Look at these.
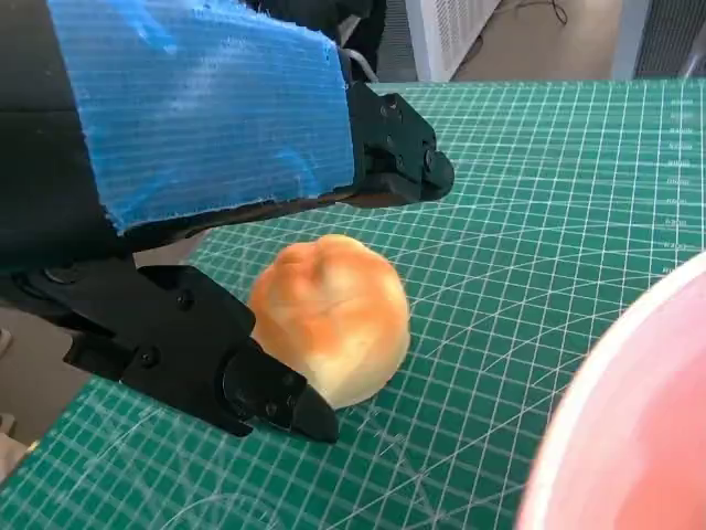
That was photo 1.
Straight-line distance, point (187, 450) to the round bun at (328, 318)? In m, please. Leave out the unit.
0.095
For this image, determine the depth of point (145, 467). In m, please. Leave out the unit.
0.192
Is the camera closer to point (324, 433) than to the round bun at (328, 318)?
yes
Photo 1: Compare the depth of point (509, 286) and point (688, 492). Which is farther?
point (509, 286)
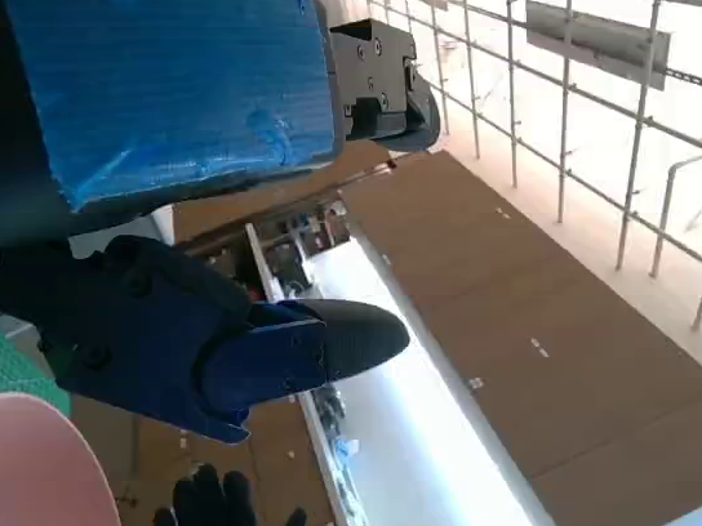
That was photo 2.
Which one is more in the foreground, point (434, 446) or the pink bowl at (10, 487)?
pink bowl at (10, 487)
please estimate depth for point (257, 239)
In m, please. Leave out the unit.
3.939
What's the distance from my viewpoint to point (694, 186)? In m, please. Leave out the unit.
2.585
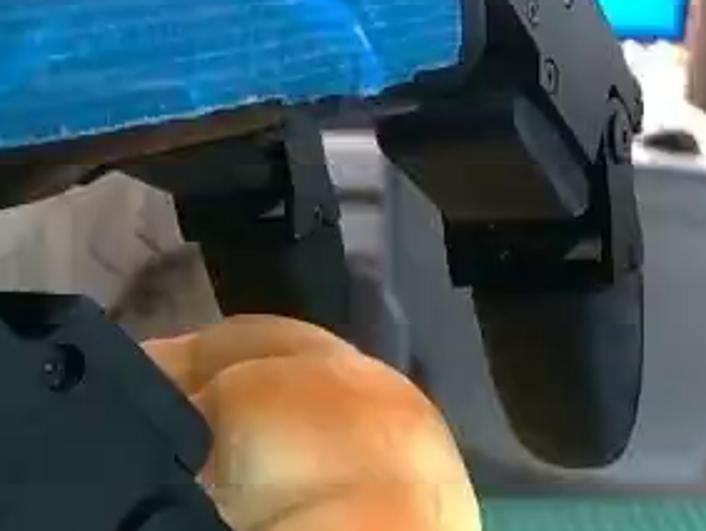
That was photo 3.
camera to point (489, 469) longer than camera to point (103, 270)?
no
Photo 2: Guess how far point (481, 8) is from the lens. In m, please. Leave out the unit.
3.413
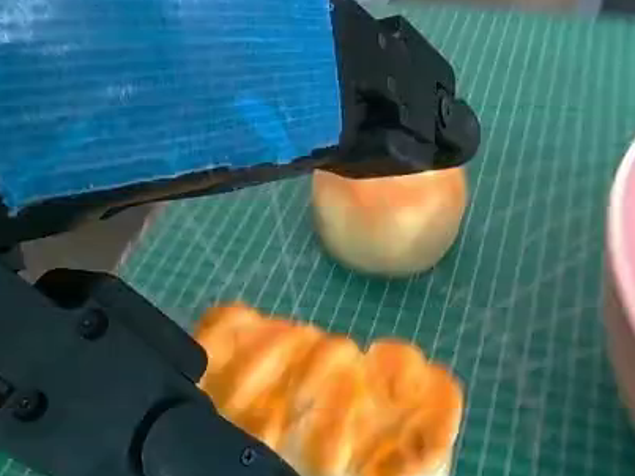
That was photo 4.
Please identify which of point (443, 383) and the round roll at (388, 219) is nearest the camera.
point (443, 383)
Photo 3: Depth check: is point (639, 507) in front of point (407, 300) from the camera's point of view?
yes
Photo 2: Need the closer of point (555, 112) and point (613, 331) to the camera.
point (613, 331)
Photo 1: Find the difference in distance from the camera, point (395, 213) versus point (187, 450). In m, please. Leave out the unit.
0.066
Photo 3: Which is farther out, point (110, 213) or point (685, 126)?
point (110, 213)
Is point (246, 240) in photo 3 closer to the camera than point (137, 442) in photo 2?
yes
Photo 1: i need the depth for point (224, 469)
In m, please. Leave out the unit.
0.182
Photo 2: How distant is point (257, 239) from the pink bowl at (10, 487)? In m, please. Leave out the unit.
3.603
